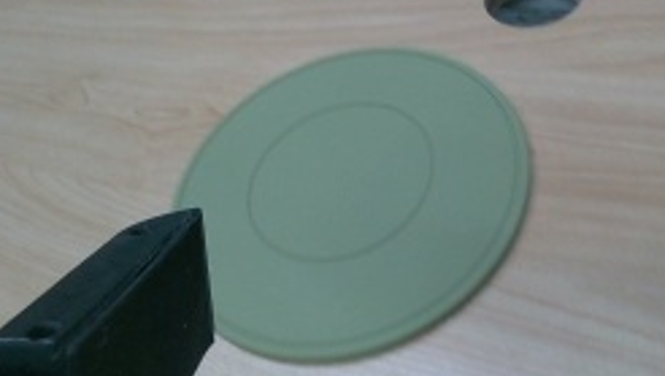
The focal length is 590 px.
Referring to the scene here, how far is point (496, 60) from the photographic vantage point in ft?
0.893

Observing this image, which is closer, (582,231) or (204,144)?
(582,231)

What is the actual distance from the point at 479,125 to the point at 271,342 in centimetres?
12.5

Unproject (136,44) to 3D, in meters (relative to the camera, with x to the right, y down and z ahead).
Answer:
(-0.117, -0.087, 0.375)

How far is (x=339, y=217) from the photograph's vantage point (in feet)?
0.817

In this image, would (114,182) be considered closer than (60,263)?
No

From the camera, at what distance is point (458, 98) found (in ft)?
0.871

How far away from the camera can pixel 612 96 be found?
0.785ft

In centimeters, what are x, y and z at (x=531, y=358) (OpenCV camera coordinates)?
(6.7, 5.7, 18.9)

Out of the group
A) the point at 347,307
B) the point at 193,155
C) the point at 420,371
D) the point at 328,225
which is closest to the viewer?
the point at 420,371

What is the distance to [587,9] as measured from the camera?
10.71 inches

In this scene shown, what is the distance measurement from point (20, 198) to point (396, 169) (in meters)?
0.199

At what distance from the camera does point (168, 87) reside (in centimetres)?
34.0

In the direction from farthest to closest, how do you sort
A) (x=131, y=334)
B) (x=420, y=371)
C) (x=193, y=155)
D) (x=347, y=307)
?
(x=193, y=155), (x=347, y=307), (x=420, y=371), (x=131, y=334)

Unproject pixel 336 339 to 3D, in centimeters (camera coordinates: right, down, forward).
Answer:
(0.2, 5.6, 21.8)

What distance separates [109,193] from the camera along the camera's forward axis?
11.97 inches

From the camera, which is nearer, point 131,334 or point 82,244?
point 131,334

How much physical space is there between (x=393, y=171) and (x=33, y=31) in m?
0.299

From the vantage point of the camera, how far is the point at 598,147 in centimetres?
22.6

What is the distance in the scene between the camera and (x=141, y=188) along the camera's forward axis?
29.9 cm

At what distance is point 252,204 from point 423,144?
0.264 ft

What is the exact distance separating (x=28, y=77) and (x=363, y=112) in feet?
0.764

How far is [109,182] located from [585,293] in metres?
0.231
